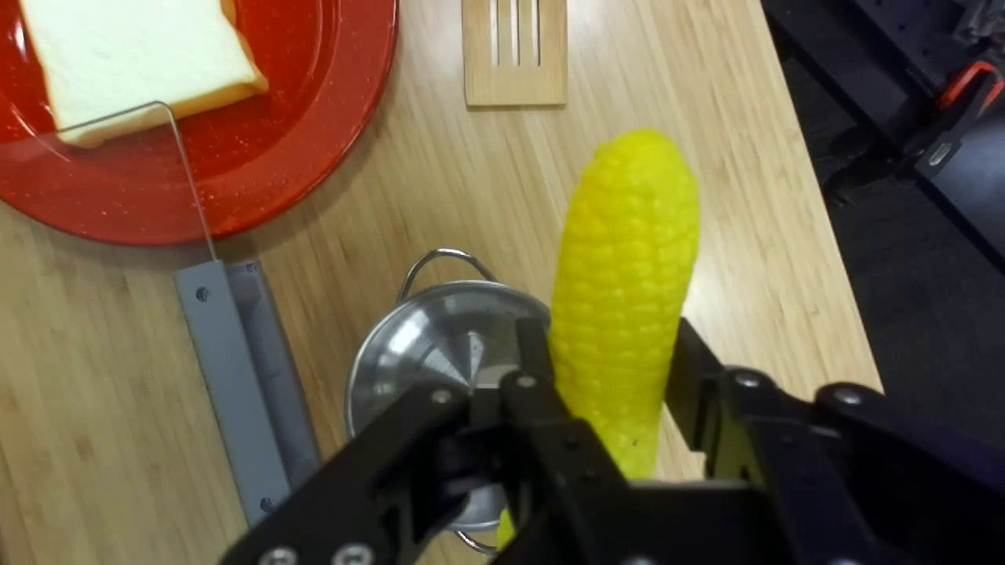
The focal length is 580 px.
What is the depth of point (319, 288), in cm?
32.4
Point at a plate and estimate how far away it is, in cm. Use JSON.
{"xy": [315, 126], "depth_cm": 30.8}
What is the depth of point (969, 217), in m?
0.443
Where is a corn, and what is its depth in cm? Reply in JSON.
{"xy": [624, 289], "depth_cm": 14.0}
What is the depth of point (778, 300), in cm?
33.3
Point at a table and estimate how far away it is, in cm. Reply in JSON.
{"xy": [440, 180], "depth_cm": 32.5}
